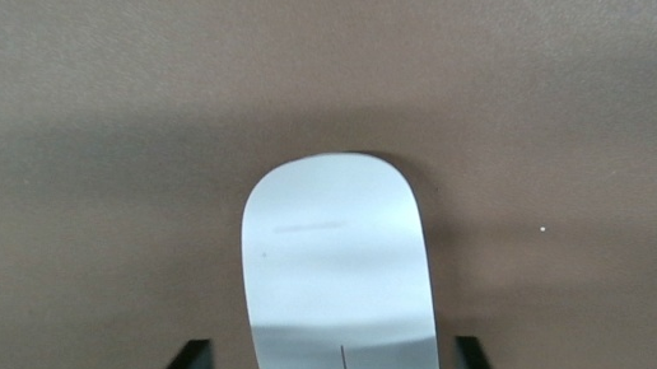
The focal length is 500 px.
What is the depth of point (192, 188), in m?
0.166
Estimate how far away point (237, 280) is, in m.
0.172
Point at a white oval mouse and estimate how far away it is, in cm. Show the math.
Pixel: (334, 252)
Edge pixels: (249, 322), (431, 299)
Size in pixels = √((431 − 249)² + (322 − 299)²) = 183 px
Actual size ≈ 5.8 cm
Distance = focal length × actual size / size in pixels = 500 × 5.8 / 183 = 15.8 cm
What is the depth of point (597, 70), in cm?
14.8
